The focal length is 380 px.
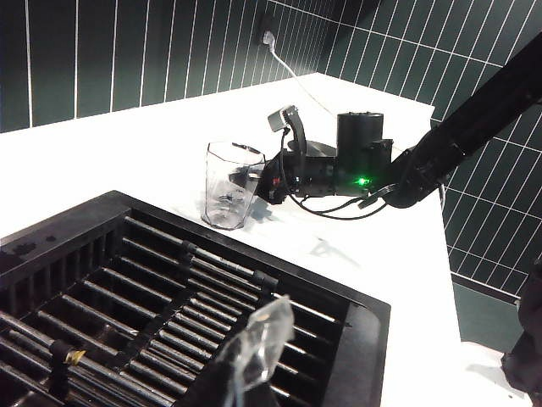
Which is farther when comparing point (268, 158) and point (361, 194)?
point (268, 158)

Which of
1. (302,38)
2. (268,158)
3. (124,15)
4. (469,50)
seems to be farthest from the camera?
(469,50)

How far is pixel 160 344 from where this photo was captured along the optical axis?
410mm

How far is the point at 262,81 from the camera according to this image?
125.6 cm

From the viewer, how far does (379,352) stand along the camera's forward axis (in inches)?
14.82

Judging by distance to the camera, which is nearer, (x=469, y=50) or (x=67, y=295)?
(x=67, y=295)

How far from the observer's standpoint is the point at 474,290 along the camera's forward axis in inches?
77.27

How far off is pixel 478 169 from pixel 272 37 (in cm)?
117.2

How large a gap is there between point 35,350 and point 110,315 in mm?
126

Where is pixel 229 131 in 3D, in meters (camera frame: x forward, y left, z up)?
(0.914, 0.115, 0.173)

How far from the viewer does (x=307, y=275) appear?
464 millimetres

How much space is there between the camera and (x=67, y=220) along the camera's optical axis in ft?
1.452

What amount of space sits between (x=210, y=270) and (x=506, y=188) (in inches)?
67.07

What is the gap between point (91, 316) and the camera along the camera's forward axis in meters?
0.424

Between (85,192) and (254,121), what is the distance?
0.590m

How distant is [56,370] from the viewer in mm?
314

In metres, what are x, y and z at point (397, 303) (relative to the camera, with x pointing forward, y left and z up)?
(0.469, -0.145, -0.121)

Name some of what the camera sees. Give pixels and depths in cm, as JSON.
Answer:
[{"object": "sink", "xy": [364, 340], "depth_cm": 38.7}, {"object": "white speckled counter", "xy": [119, 162], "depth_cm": 63.0}, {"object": "black ribbed rack", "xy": [145, 297], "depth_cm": 47.3}, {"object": "mug", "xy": [230, 186], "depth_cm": 48.6}]
